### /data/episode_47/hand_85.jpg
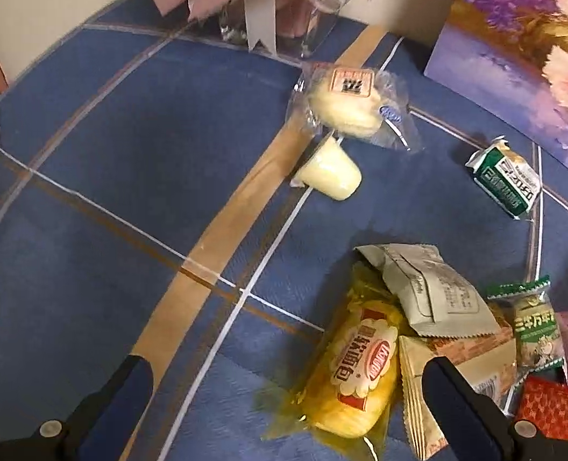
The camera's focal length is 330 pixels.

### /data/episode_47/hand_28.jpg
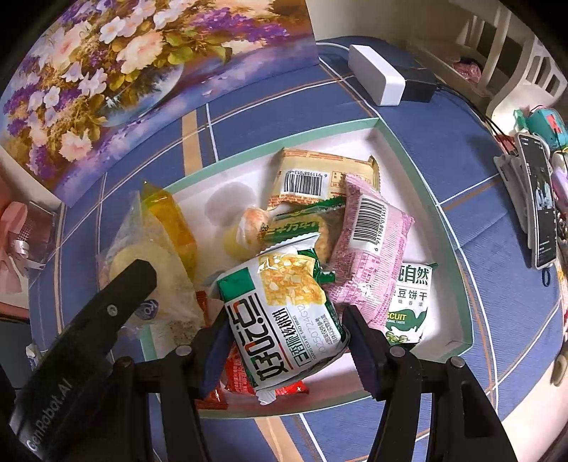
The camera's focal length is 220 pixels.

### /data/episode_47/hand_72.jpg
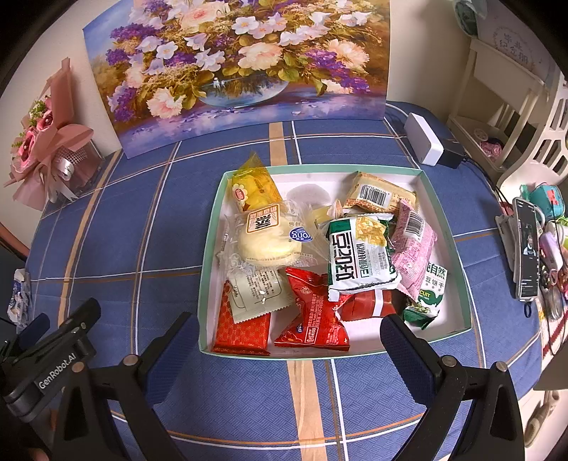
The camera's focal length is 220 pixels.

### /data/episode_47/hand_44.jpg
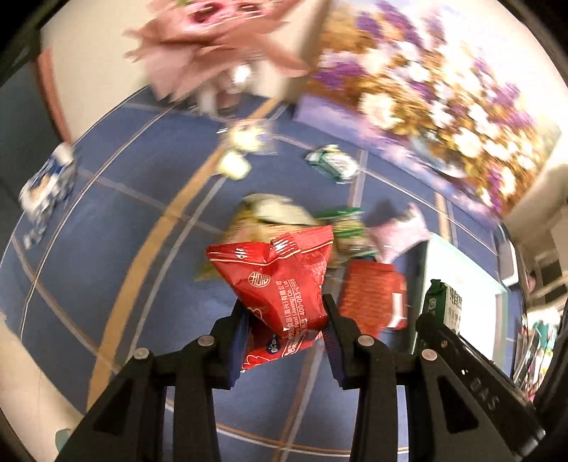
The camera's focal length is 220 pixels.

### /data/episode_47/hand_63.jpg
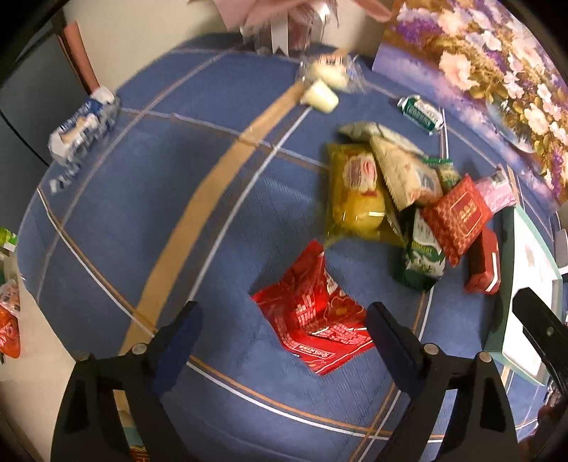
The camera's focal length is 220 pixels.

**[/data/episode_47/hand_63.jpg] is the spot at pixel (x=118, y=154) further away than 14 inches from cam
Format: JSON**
{"result": false}

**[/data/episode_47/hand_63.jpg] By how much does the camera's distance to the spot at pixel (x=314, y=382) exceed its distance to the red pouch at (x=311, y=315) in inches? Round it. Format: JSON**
{"result_in": 1}

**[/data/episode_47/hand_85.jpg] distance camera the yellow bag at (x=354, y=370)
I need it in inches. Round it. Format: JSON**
{"result_in": 6}

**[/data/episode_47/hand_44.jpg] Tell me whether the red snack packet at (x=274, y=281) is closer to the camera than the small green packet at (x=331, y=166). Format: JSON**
{"result": true}

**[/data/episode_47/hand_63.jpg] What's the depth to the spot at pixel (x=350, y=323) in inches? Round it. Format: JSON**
{"result_in": 5}

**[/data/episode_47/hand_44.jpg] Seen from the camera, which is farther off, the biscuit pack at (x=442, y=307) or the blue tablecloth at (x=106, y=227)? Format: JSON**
{"result": "blue tablecloth"}

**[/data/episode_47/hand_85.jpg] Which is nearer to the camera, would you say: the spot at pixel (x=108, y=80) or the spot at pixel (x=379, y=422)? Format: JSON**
{"result": "spot at pixel (x=379, y=422)"}

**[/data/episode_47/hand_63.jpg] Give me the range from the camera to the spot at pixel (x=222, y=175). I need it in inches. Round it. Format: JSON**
{"result_in": 8}

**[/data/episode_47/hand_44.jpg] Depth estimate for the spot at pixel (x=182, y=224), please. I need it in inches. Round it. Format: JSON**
{"result_in": 10}

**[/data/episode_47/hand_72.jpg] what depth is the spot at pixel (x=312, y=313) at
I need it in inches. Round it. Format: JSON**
{"result_in": 7}

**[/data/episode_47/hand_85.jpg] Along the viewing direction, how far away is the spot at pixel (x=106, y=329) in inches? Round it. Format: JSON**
{"result_in": 7}

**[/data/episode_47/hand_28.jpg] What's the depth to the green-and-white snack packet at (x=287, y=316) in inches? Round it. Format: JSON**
{"result_in": 4}

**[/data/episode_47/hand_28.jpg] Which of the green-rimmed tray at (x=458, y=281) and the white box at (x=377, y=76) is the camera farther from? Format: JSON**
{"result": "white box"}

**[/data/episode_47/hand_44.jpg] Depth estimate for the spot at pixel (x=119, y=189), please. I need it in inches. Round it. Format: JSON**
{"result_in": 11}

